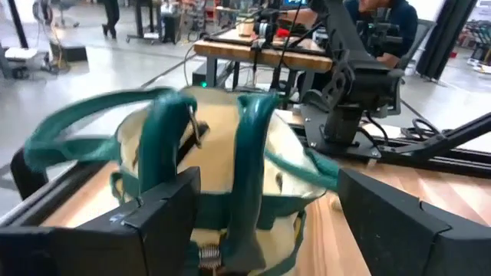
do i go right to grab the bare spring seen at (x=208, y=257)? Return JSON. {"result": false}
